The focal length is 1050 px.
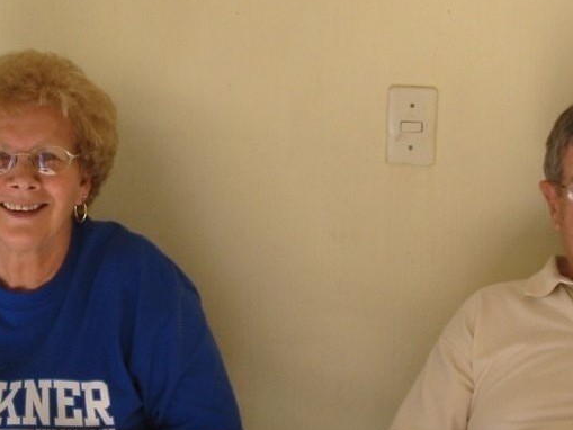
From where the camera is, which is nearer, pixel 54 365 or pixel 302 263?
pixel 54 365

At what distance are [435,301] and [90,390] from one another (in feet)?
2.15

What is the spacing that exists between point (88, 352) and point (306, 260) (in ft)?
1.54

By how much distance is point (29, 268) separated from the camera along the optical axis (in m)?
1.65

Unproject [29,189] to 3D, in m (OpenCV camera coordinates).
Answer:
(-0.39, -0.04, 1.60)

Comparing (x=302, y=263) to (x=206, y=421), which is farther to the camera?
(x=302, y=263)

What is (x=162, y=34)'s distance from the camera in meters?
1.87

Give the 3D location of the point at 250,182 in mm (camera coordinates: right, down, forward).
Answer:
(-65, -58, 1901)

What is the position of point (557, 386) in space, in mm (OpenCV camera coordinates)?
(431, 273, 1657)

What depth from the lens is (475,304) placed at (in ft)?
5.79

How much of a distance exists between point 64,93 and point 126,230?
25 cm

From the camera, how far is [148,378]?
162 cm

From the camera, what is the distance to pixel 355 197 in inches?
74.3

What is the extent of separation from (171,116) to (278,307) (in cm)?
40

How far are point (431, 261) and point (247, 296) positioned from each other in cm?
34

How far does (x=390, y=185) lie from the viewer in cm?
188

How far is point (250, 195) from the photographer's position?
6.25ft

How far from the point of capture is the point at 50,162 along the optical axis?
1.62 metres

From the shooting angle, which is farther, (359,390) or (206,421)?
(359,390)

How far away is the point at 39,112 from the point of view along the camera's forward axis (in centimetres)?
163

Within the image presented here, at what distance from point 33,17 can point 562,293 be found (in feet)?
3.43
